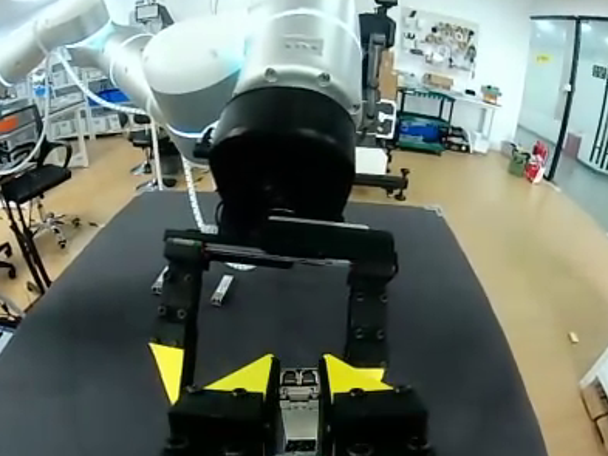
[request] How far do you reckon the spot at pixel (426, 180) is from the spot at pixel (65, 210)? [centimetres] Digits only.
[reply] 318
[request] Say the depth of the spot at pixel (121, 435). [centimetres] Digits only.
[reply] 24
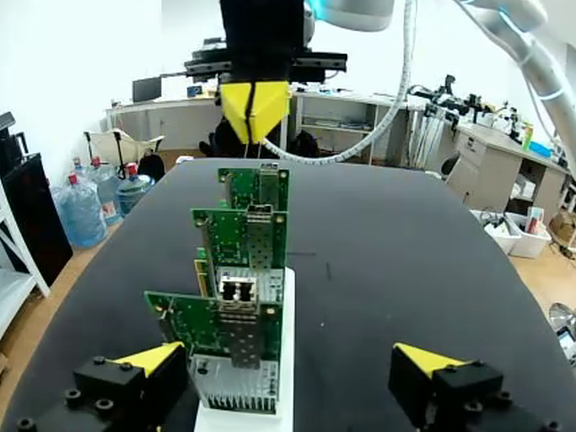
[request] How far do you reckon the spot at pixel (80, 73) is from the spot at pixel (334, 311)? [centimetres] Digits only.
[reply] 269
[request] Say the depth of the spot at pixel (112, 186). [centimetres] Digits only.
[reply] 166
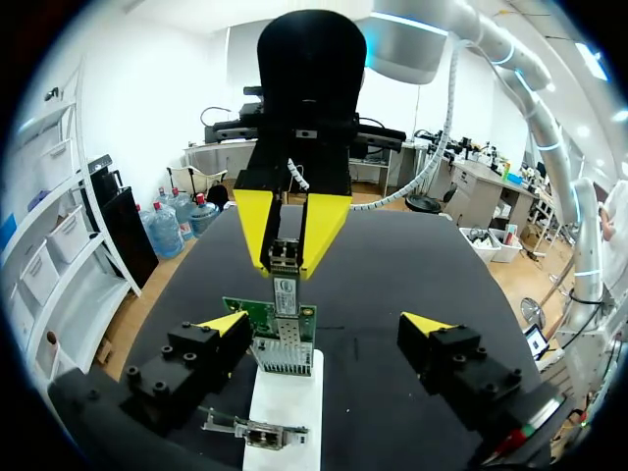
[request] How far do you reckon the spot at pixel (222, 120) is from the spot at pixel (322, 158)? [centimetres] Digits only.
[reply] 317
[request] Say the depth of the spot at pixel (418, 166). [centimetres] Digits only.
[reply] 222
